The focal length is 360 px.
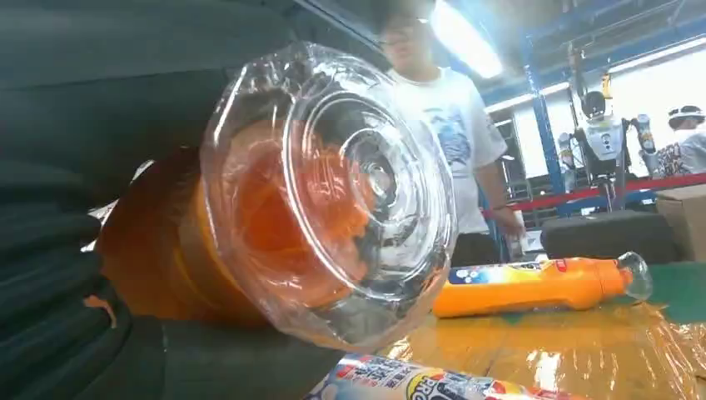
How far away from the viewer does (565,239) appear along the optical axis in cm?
78.2

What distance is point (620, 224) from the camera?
0.73m

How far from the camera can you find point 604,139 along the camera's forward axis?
119.91 inches

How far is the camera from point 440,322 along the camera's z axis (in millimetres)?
573
